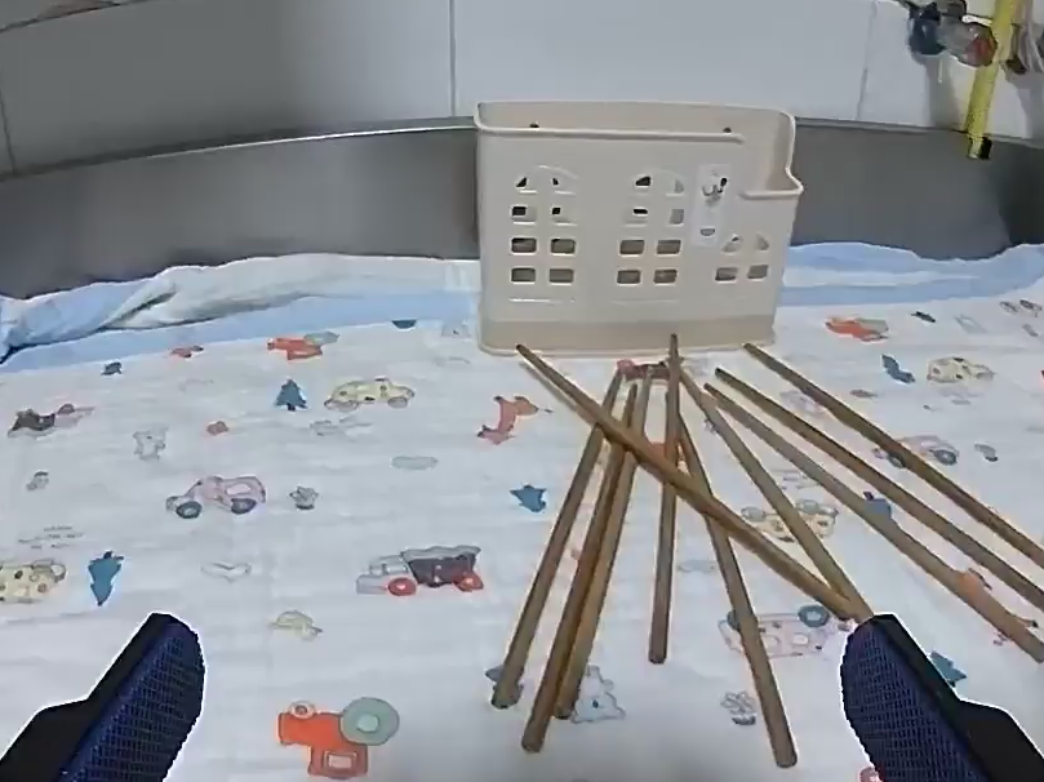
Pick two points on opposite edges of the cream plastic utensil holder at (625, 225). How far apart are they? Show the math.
Physical size ≈ 15.5 cm
Edges: (638, 103), (638, 352)
Size in pixels = 352 - 103 = 249 px
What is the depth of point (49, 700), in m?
0.266
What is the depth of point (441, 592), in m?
0.330
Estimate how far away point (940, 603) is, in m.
0.320
